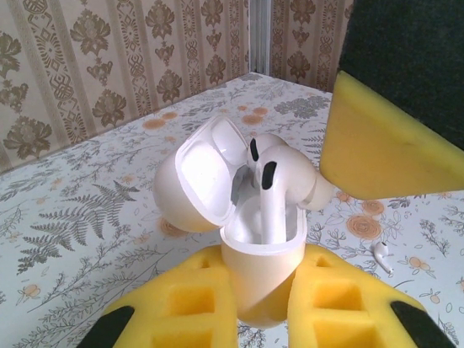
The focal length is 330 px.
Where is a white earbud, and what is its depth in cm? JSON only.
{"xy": [381, 253], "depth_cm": 34.7}
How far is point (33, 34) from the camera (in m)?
0.48
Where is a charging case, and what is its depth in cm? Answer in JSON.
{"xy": [205, 192], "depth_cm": 7.9}
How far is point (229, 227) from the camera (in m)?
0.08
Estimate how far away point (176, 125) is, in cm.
60.2
